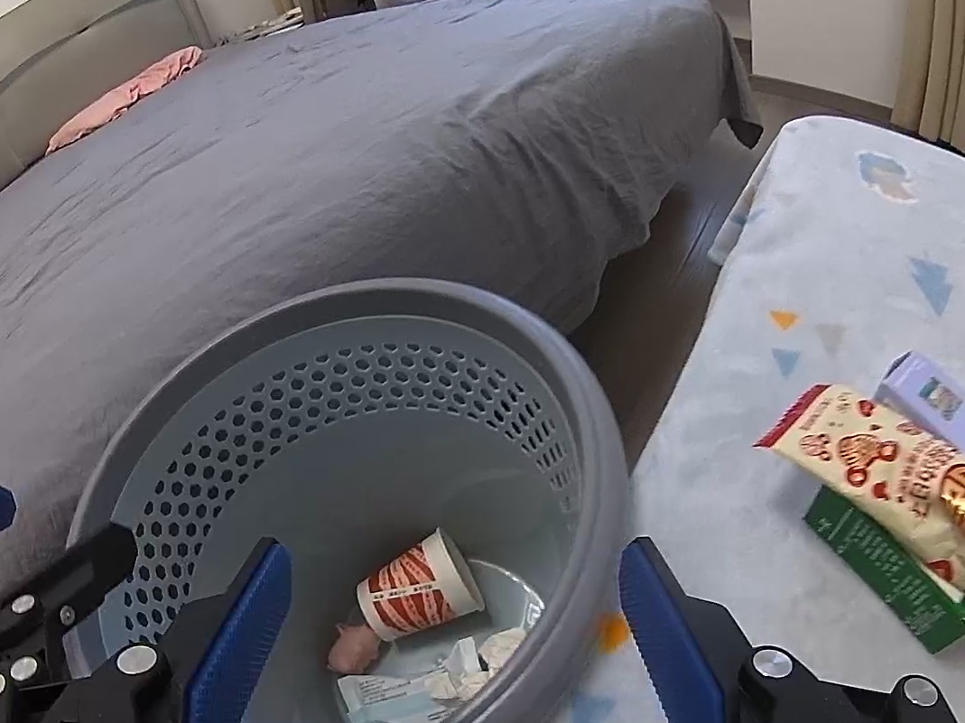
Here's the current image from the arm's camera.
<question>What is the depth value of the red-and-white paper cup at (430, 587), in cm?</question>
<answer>~39.0 cm</answer>
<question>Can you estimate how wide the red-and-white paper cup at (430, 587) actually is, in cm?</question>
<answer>~6.0 cm</answer>
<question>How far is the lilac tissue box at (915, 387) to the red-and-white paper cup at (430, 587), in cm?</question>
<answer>~33.1 cm</answer>
